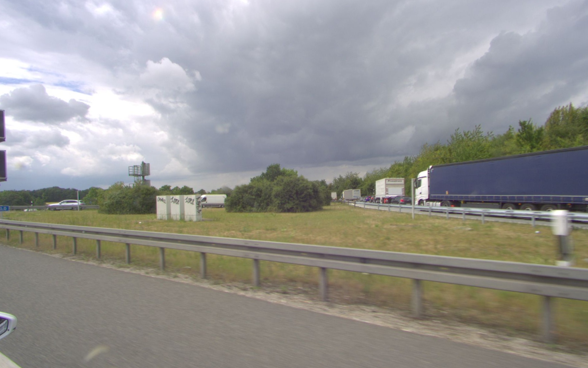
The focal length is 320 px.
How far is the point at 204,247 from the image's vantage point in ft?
19.8

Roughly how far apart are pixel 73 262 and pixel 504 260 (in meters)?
10.4

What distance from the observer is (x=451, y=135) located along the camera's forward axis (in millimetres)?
45347

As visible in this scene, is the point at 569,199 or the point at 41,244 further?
the point at 569,199

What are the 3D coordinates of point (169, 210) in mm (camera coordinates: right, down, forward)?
(-9598, 1965, 24828)

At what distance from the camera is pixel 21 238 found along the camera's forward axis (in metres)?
11.6

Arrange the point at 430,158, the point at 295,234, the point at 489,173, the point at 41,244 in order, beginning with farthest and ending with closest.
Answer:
the point at 430,158 > the point at 489,173 > the point at 295,234 > the point at 41,244

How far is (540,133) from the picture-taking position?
2902cm

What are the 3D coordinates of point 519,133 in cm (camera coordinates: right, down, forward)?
(2176, -470, 3057)

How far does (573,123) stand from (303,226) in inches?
1213

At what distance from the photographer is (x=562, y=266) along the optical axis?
24.0ft

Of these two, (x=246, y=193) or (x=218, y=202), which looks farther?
(x=218, y=202)

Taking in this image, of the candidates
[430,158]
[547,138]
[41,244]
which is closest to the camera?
[41,244]

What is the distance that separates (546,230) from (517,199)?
8100 millimetres

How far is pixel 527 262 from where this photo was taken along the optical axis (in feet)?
25.5

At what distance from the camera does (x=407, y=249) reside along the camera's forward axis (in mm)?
9739

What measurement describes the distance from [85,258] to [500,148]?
37751mm

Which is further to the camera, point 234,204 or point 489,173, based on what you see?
point 234,204

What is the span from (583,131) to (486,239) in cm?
2540

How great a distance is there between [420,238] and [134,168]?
139 feet

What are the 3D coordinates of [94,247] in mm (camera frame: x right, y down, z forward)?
(-5908, 1825, 9544)

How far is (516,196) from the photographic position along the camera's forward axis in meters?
20.2

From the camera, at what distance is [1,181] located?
19.9m
